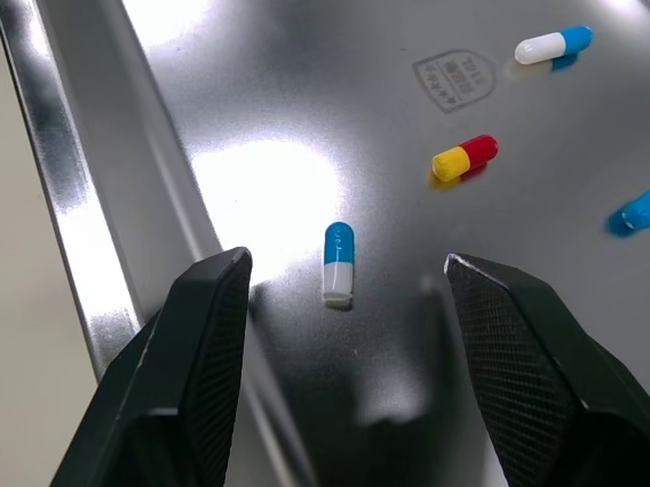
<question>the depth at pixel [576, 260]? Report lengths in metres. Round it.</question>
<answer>Around 0.12 m.</answer>
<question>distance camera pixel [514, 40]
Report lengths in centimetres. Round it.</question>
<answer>Around 14 cm.</answer>
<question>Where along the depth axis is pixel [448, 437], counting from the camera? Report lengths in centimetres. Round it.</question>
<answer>Around 10 cm.</answer>
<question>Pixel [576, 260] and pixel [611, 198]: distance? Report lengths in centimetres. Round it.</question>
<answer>Around 2 cm.</answer>
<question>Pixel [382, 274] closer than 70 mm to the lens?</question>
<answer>No.</answer>
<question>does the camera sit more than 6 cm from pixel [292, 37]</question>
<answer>Yes.</answer>
